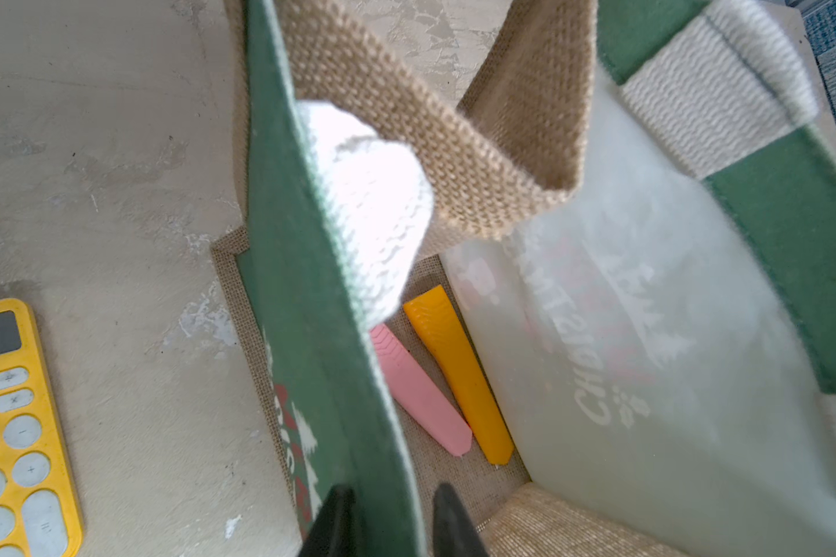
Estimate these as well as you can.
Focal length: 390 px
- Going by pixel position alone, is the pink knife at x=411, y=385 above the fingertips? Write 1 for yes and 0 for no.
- 1.
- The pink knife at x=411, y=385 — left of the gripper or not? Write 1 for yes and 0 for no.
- 0
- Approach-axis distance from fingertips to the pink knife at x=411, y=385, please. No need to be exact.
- Close to 16 cm.
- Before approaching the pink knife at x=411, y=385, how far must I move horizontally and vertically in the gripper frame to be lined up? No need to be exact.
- Shift 1 cm to the right and 11 cm down.
